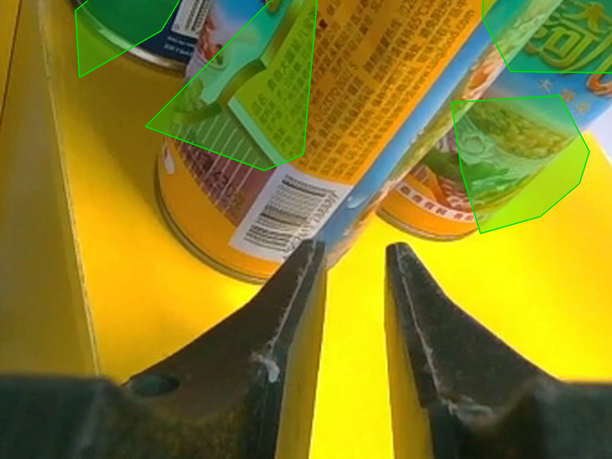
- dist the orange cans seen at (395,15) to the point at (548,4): 1.2 in.
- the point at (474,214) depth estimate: 8.8 in.
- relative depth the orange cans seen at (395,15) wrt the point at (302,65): -0.9 in.
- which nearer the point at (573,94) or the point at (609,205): The point at (573,94).
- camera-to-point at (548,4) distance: 5.0 in.
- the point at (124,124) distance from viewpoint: 8.2 in.
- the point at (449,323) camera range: 3.9 in.
